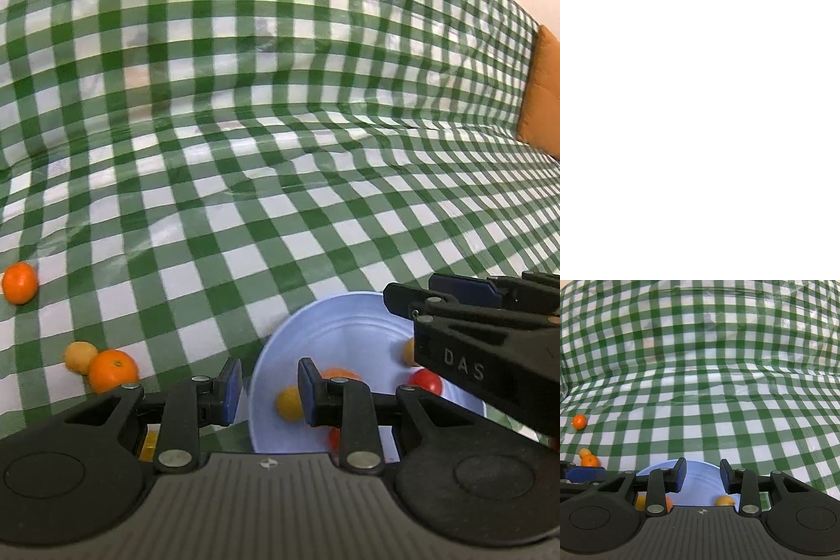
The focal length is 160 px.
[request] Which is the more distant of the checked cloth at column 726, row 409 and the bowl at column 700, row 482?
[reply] The checked cloth
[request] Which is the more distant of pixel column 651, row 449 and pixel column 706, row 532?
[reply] Pixel column 651, row 449
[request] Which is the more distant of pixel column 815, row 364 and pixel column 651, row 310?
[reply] Pixel column 815, row 364
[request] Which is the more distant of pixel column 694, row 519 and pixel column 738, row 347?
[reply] Pixel column 738, row 347
